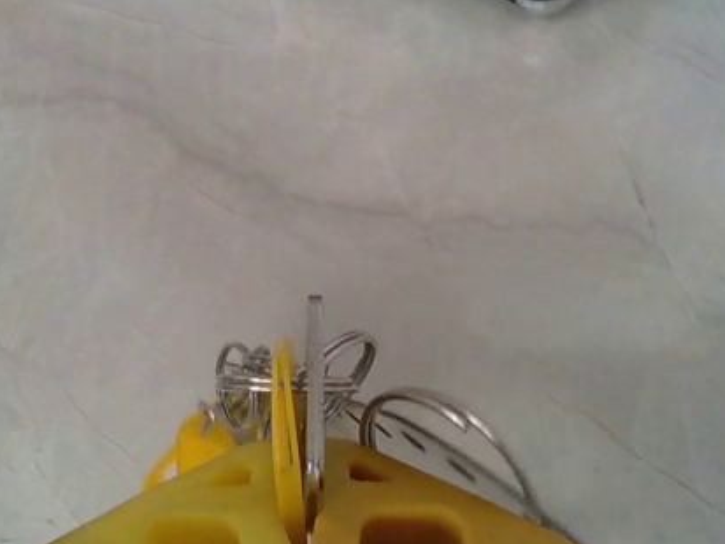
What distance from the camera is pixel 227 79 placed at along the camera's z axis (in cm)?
28.7

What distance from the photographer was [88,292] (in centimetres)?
25.8

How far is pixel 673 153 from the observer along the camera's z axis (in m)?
0.234

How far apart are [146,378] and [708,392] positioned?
175mm

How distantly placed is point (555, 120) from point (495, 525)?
0.658 feet

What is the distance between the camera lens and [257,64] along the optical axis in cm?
28.7

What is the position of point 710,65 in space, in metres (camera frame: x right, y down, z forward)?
(0.119, -0.071, 0.244)

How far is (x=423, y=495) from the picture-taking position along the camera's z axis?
76 mm

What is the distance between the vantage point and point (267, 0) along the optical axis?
30.1 cm

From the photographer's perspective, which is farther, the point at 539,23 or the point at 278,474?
the point at 539,23

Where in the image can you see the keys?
(311, 362)

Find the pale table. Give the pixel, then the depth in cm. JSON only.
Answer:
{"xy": [0, 186], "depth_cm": 28.9}

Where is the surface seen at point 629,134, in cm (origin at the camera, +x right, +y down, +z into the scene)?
(8.9, -4.7, 24.0)

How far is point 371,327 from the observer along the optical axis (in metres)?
0.231

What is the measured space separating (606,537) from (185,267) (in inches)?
6.31

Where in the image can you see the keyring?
(439, 418)

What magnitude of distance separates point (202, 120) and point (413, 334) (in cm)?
12.9

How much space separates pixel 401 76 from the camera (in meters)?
0.269

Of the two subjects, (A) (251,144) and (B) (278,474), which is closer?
(B) (278,474)

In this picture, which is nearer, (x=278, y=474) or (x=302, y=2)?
(x=278, y=474)
